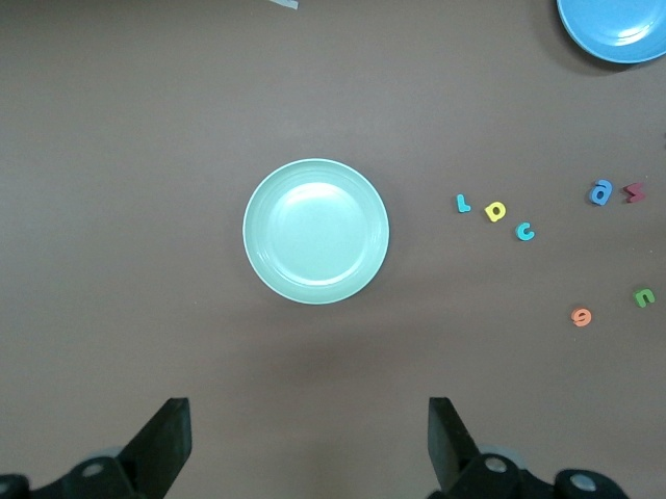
Question: Give me the depth of the spot at pixel <619, 46>. Reply in plain English.
Answer: Maybe 21.1 in.

Question: What's the distance from my viewpoint to the spot at pixel <66, 392>? Reply in plain English.
Answer: 23.6 in or so.

Question: Could you estimate how far the spot at pixel <36, 78> is from the camera? Reply in plain English.
Answer: Somewhere near 21.4 in.

Question: Distance from the spot at pixel <593, 123> to the spot at pixel <188, 22>? Reply in plain English.
Answer: Around 22.4 in, point to point.

Question: What's the depth to the spot at pixel <527, 94>? Reply in plain English.
Answer: It's about 21.6 in away.

Question: Estimate how far from the lens the spot at pixel <593, 123> is. Reply in plain English.
Answer: 21.8 in, roughly.

Question: How far back from the lens is the spot at pixel <226, 463>? Reply in plain English.
Answer: Somewhere near 24.2 in.

